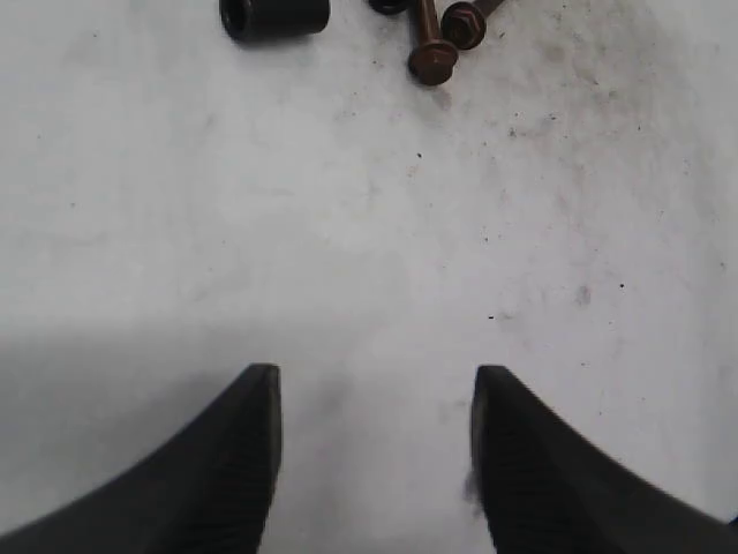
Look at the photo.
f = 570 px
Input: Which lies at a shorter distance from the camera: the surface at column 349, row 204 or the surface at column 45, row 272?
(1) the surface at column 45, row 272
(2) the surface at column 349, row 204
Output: (1)
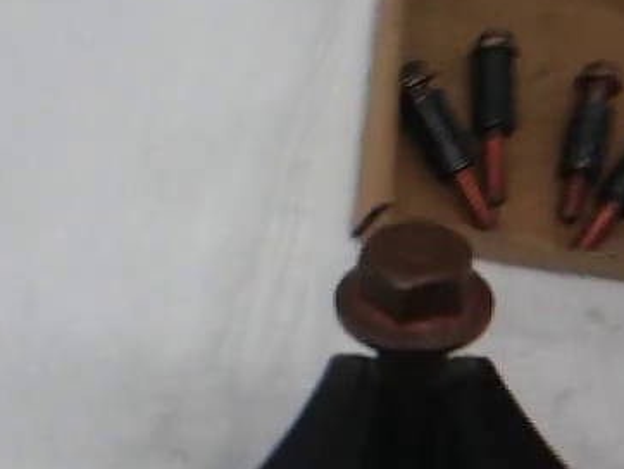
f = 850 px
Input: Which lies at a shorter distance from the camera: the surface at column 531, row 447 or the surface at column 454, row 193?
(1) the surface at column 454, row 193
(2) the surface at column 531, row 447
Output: (2)
